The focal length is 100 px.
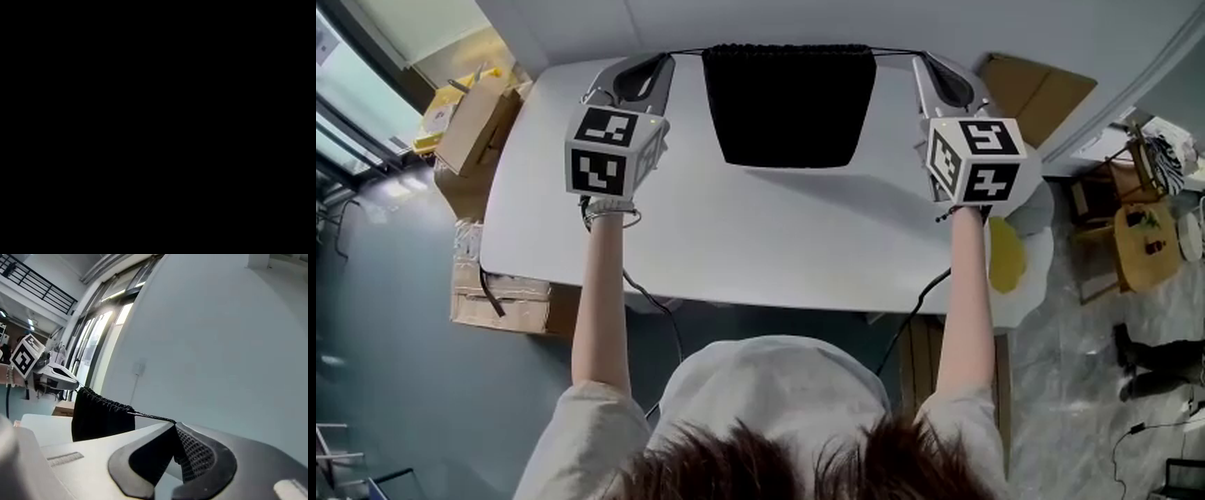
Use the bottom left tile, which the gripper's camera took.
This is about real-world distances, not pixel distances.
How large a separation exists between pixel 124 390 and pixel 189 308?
821 millimetres

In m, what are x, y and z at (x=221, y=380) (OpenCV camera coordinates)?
(0.358, 0.023, 0.490)

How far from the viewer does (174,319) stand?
0.727 metres

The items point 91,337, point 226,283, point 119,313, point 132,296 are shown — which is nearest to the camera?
point 226,283

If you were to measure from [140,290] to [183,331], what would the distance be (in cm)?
92.9

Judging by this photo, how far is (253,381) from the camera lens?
392 mm

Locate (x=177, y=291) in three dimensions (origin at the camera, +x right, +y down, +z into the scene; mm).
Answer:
(185, -781, 776)

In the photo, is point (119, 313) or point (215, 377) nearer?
point (215, 377)

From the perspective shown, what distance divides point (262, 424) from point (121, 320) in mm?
2237

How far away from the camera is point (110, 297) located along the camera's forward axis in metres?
2.146

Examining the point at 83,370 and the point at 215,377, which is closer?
the point at 215,377

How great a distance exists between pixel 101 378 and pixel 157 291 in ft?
4.788

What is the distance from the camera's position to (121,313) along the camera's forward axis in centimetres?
185.0

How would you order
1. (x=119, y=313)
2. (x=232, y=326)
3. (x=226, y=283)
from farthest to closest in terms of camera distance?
1. (x=119, y=313)
2. (x=226, y=283)
3. (x=232, y=326)

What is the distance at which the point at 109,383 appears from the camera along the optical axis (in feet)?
3.157

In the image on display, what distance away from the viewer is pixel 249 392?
398 millimetres

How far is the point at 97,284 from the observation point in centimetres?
350.7

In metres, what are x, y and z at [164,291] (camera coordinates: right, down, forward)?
(0.076, -0.842, 0.857)

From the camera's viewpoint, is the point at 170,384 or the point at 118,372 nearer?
the point at 170,384

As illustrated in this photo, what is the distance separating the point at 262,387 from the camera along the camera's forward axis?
1.189 ft

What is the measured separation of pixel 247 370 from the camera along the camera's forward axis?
1.370ft

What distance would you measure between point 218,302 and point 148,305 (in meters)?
0.653

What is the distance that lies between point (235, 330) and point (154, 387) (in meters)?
0.634
